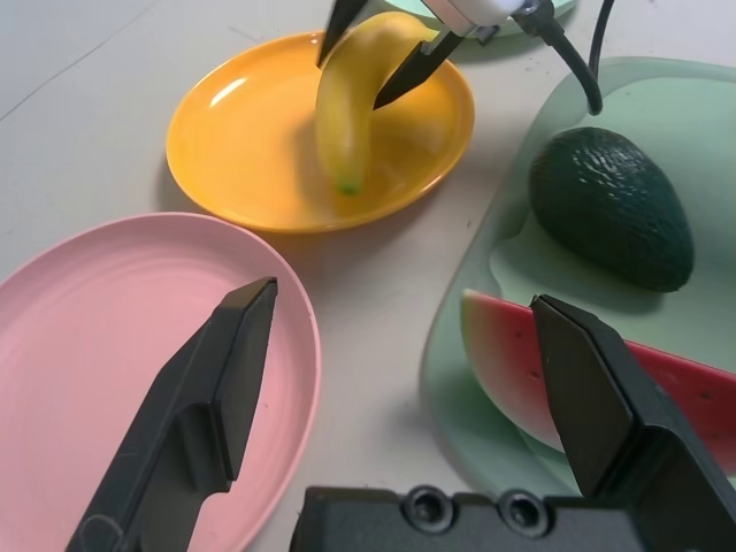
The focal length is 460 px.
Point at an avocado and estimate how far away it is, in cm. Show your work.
Position in the image: (602, 198)
Opposite edges: (538, 154), (694, 258)
Size in pixels = √((694 - 538)² + (258 - 154)²) = 187 px
Real size ≈ 7.7 cm
Depth = focal length · real size / size in pixels = 460 · 7.7 / 187 = 18.9 cm
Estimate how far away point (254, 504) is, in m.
0.18
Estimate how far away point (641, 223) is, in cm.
18.3
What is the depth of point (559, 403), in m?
0.11
